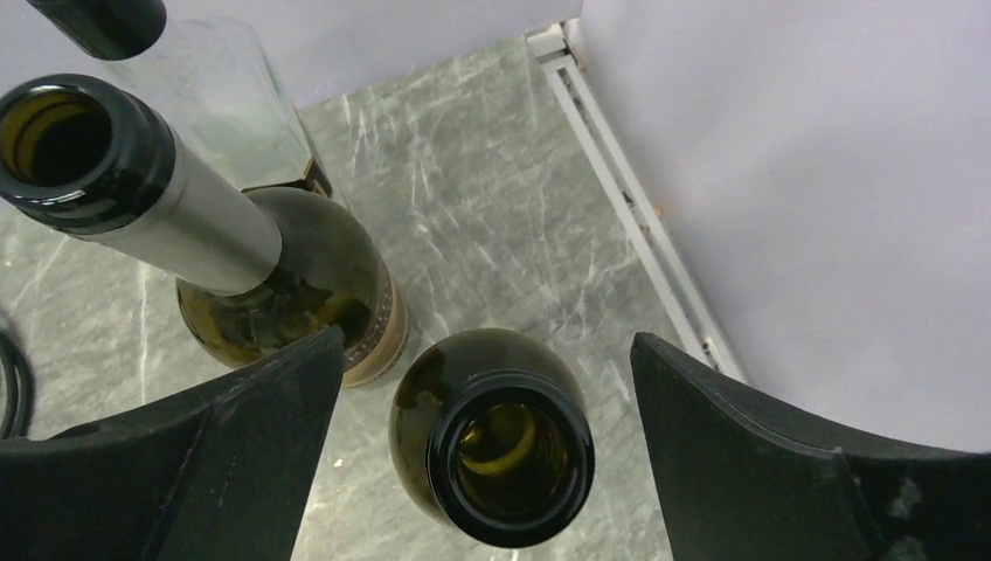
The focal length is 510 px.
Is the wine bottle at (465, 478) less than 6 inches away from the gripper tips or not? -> yes
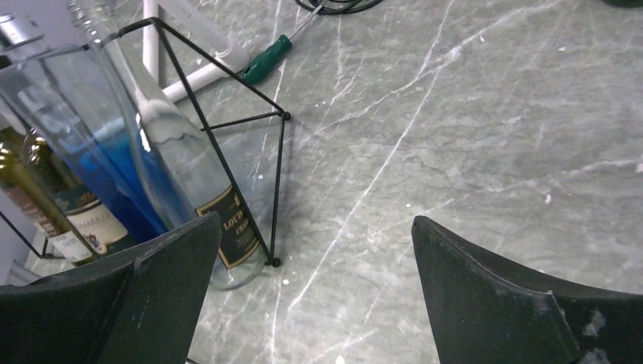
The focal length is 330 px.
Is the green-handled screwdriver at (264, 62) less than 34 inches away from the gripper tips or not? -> yes
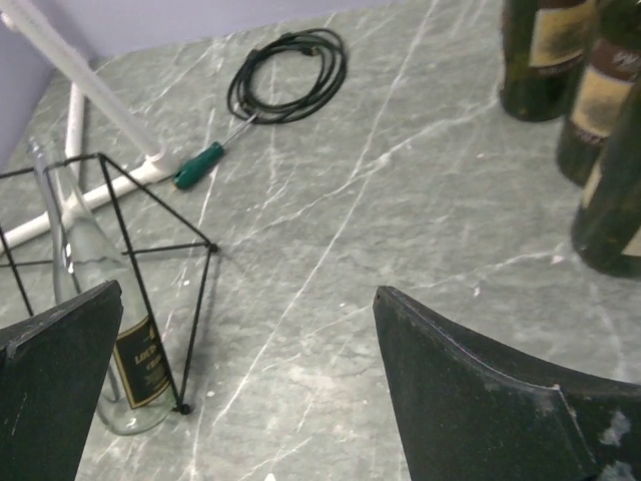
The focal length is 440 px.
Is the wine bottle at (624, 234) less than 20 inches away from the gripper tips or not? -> yes
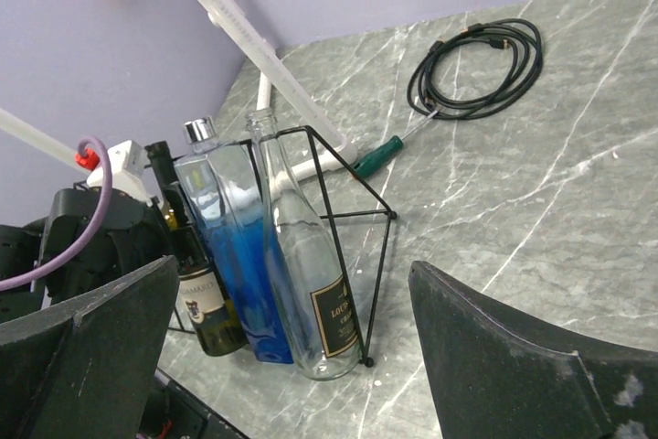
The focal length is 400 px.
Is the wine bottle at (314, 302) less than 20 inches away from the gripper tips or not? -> yes
